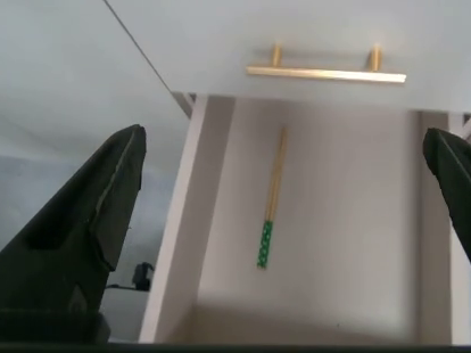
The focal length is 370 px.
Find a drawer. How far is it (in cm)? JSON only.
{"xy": [333, 295], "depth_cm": 53.2}
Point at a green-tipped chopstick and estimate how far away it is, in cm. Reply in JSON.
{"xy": [263, 257], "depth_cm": 56.4}
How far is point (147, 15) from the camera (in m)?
0.302
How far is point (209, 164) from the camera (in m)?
0.579
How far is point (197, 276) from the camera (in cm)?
55.9
